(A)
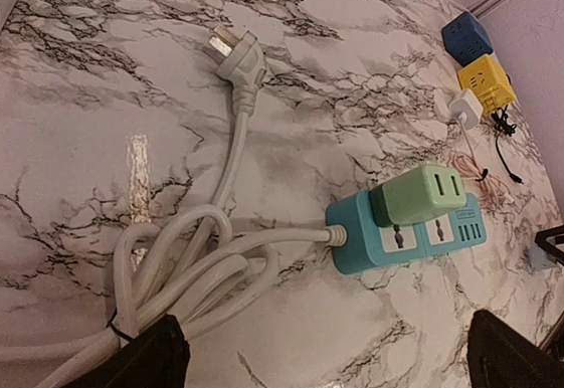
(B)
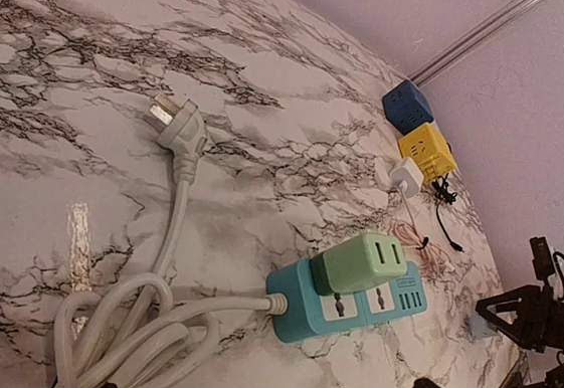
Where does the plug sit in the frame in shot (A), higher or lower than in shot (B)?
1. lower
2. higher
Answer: 2.
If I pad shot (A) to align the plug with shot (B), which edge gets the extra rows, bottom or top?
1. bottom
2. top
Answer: 2.
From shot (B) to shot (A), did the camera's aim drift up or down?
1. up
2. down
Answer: 2.
